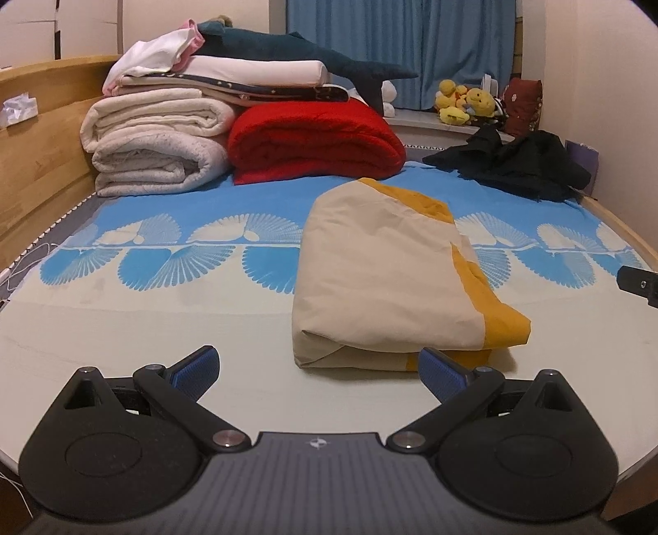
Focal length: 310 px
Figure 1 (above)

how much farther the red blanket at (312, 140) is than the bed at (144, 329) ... 438 mm
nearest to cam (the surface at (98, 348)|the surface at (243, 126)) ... the surface at (98, 348)
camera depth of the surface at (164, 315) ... 450 mm
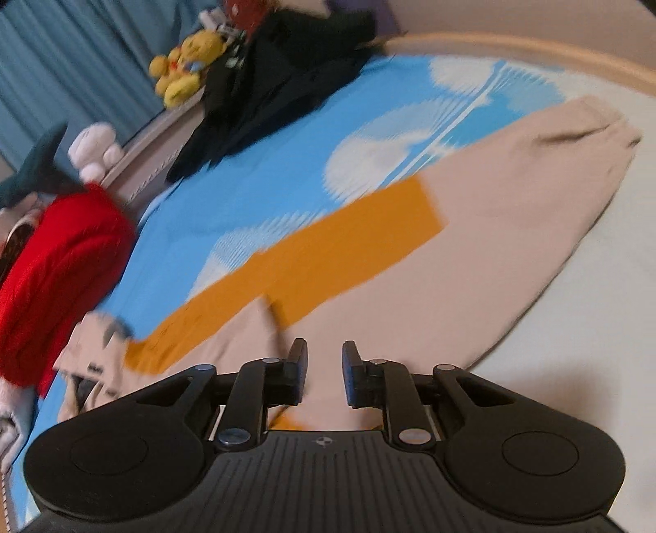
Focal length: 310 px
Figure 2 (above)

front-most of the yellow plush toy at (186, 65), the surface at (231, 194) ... the surface at (231, 194)
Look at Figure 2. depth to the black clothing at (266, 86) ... 628 mm
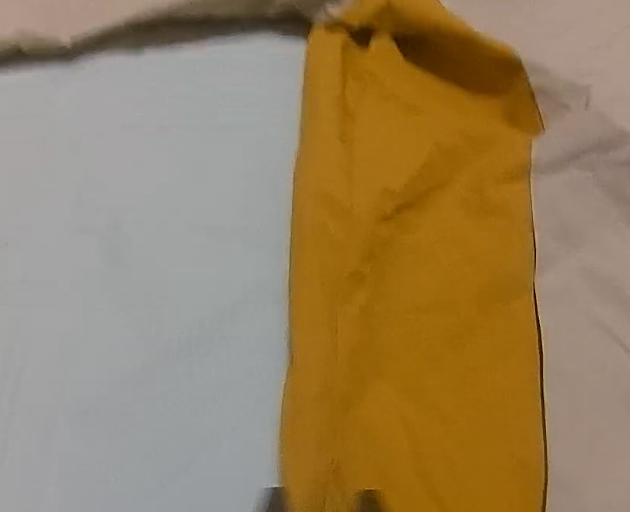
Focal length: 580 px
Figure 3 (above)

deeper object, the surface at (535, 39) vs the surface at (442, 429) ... the surface at (535, 39)
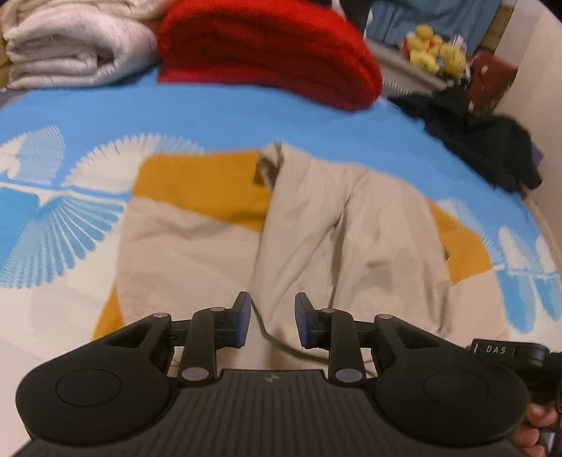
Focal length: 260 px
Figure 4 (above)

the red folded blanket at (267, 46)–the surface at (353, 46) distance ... 193 mm
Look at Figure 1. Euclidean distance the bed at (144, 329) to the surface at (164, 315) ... 43 mm
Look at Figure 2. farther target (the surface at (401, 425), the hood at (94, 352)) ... the hood at (94, 352)
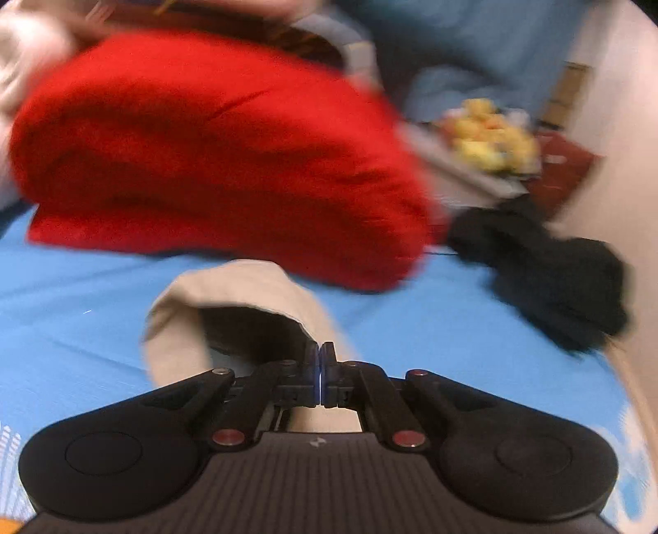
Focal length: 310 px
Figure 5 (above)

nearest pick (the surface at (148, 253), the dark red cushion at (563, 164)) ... the surface at (148, 253)
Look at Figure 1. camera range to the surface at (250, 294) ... 494 mm
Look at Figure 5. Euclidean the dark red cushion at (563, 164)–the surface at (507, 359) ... 947 mm
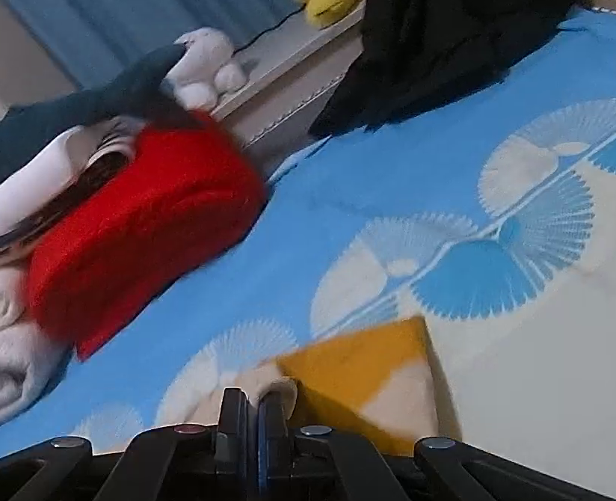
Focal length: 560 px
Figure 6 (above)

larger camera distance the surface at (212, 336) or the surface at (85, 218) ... the surface at (85, 218)
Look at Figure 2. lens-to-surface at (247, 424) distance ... 61 mm
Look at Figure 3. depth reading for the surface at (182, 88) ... 285 mm
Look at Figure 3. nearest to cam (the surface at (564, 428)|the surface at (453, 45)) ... the surface at (564, 428)
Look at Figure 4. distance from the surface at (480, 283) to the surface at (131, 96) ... 781 mm
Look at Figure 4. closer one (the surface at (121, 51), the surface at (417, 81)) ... the surface at (121, 51)
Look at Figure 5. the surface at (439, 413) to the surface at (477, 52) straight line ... 489 mm
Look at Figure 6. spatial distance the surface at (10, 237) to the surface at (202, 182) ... 481 mm
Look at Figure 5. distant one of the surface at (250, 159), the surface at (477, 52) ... the surface at (477, 52)
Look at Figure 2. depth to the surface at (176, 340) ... 359 mm
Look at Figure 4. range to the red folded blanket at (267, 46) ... 426 mm
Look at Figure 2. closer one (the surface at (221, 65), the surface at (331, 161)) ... the surface at (331, 161)
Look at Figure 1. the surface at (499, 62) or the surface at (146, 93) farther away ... the surface at (499, 62)
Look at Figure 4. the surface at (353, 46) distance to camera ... 446 mm
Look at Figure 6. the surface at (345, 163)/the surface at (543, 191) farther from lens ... the surface at (345, 163)
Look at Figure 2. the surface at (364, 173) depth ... 402 mm
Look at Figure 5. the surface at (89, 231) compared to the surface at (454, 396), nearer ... the surface at (454, 396)
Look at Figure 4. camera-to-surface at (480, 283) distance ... 330 mm
